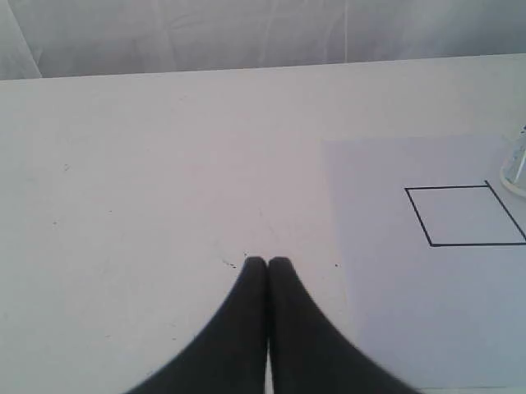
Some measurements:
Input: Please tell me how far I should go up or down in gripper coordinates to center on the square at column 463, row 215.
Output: Down: 8.7 centimeters.
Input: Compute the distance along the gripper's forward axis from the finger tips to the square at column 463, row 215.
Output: 22.9 centimeters.
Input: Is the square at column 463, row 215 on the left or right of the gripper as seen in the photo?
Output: Right.
